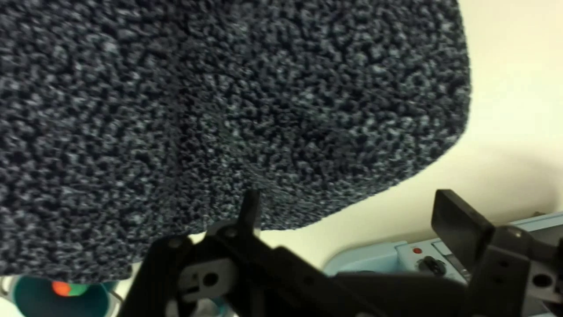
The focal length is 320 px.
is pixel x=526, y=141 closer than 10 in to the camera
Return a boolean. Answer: false
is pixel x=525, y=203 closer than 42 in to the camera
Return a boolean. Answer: true
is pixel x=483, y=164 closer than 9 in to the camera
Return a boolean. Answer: false
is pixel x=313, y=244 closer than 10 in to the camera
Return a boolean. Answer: false
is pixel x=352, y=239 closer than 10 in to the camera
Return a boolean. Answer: false
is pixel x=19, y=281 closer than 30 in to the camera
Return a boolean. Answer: true
